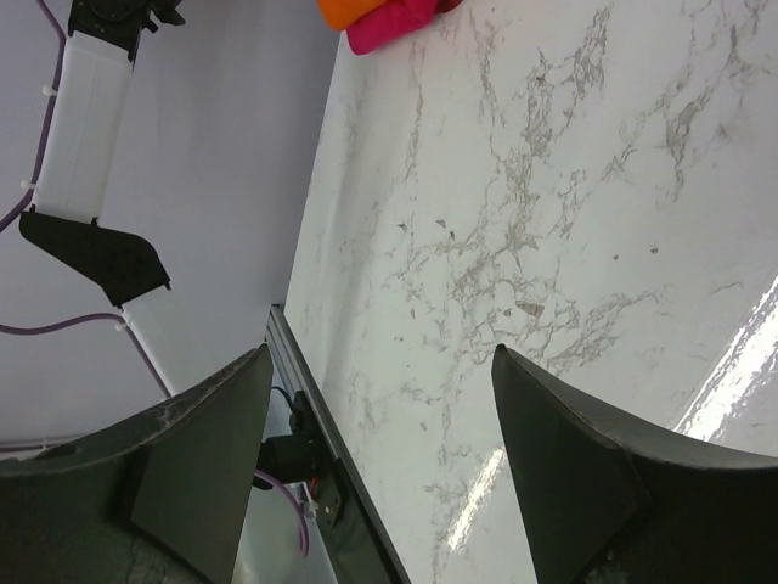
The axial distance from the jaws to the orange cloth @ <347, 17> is 17.2 inches.
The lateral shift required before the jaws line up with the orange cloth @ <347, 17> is 1.4 inches left.
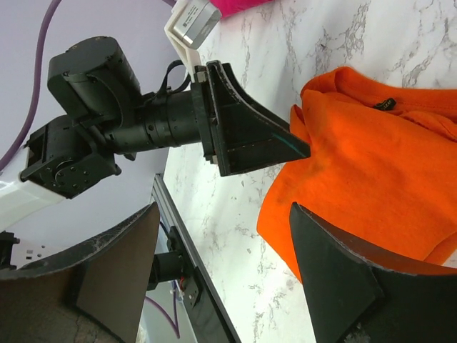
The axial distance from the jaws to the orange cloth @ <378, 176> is 2.6 inches.
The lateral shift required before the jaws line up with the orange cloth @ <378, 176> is 5.1 inches right.
